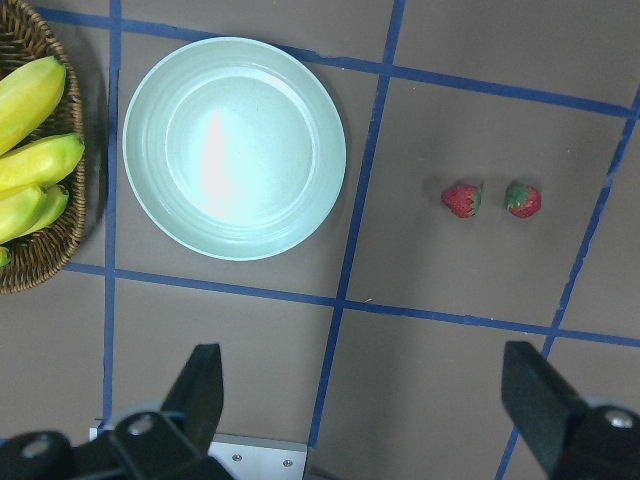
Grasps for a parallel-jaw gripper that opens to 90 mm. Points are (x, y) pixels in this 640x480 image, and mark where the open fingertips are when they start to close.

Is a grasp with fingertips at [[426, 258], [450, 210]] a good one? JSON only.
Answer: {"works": false, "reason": "finger_hits_object"}

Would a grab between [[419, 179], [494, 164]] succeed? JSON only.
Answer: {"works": false, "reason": "misses"}

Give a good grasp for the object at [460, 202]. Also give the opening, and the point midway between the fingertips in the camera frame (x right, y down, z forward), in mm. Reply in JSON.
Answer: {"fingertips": [[430, 194], [487, 203]], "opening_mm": 58, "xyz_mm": [126, -38, 450]}

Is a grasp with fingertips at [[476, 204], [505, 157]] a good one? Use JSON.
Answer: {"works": false, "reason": "misses"}

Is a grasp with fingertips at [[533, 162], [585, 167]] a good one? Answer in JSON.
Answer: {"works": false, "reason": "misses"}

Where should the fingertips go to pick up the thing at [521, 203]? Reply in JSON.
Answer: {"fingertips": [[502, 220], [535, 176]]}

